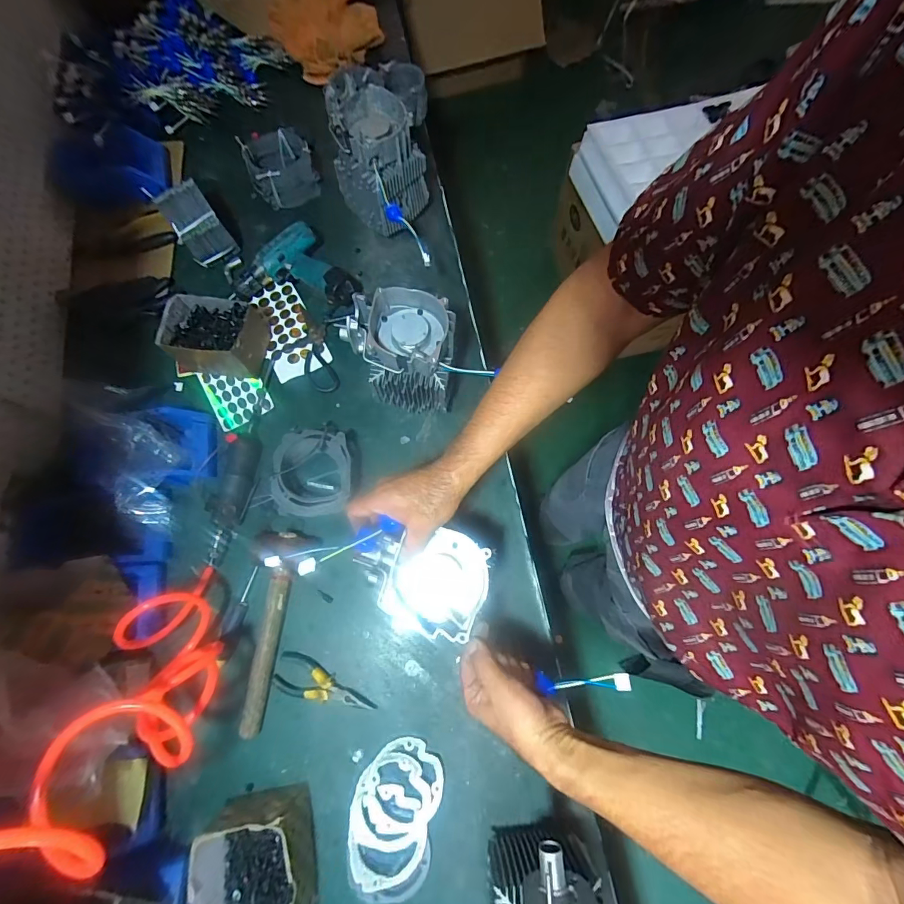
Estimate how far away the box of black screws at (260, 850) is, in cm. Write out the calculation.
Opposite edges: (190, 847), (316, 846)
Actual span across the line of sight ~ 15.8 cm
Span in pixels = sqrt((316 - 190)**2 + (847 - 846)**2) = 126 px
Focal length ~ 420 px
Depth = focal length * actual span / span in pixels = 420 * 15.8 / 126 = 52.7 cm
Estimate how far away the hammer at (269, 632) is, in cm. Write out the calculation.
Opposite edges: (301, 534), (239, 736)
Actual span across the line of sight ~ 31.8 cm
Span in pixels = sqrt((301 - 239)**2 + (736 - 534)**2) = 211 px
Depth = focal length * actual span / span in pixels = 420 * 31.8 / 211 = 63.3 cm
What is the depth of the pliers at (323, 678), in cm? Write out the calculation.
Opposite edges: (276, 672), (376, 709)
Actual span across the line of sight ~ 15.4 cm
Span in pixels = sqrt((376 - 276)**2 + (709 - 672)**2) = 107 px
Depth = focal length * actual span / span in pixels = 420 * 15.4 / 107 = 60.4 cm
